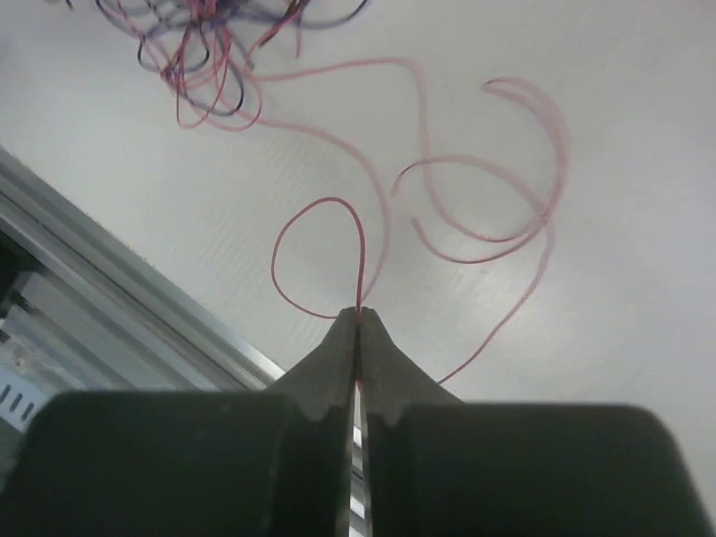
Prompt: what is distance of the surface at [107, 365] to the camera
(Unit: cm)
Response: I'd say 30.9 cm.

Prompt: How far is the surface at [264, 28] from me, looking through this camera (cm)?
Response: Roughly 27.4 cm.

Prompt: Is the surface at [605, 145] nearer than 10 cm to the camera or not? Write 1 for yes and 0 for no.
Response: 0

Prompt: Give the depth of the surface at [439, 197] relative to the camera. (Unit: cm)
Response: I'd estimate 27.6 cm.

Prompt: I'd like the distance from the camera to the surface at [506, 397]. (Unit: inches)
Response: The surface at [506, 397] sits about 11.3 in away.

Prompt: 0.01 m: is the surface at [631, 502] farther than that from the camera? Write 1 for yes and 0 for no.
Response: 1

